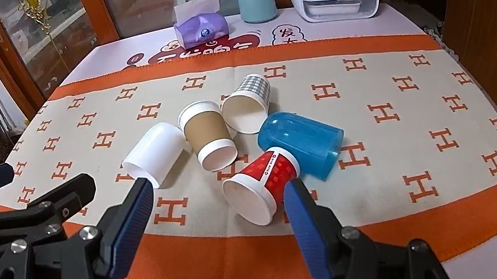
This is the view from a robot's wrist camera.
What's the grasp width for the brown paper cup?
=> 57 mm
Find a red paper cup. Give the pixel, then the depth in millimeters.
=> <262, 182>, 262 mm
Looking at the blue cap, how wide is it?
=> Not in view
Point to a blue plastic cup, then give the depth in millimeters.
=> <301, 143>, 304 mm
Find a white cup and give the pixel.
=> <155, 150>
